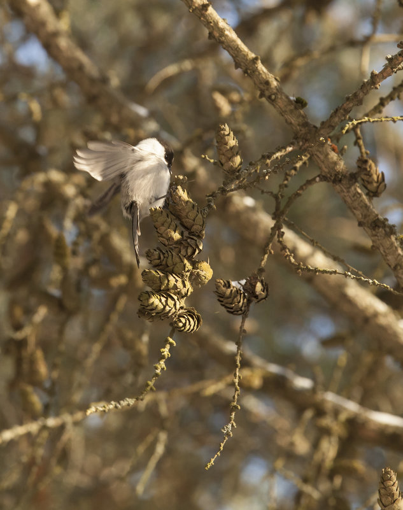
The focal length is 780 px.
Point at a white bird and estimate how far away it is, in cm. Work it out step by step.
Position in the image: (129, 176)
Endpoints: (98, 142), (156, 205)
Size in pixels = √((156 − 98)² + (205 − 142)²) = 86 px
Actual size ≈ 5.1 cm
Distance = focal length × actual size / size in pixels = 780 × 5.1 / 86 = 46.3 cm
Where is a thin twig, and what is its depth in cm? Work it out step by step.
Position in the image: (236, 393)
Endpoints: (209, 468), (249, 302)
Size in pixels = √((249 − 209)² + (468 − 302)²) = 171 px
Actual size ≈ 7.4 cm
Distance = focal length × actual size / size in pixels = 780 × 7.4 / 171 = 33.8 cm
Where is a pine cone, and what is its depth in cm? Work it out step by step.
Position in the image: (186, 211)
Endpoints: (170, 187), (203, 238)
Size in pixels = √((203 − 170)² + (238 − 187)²) = 61 px
Actual size ≈ 2.7 cm
Distance = focal length × actual size / size in pixels = 780 × 2.7 / 61 = 34.5 cm
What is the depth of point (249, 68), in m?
0.385
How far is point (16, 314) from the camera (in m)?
0.562
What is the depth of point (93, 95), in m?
0.600
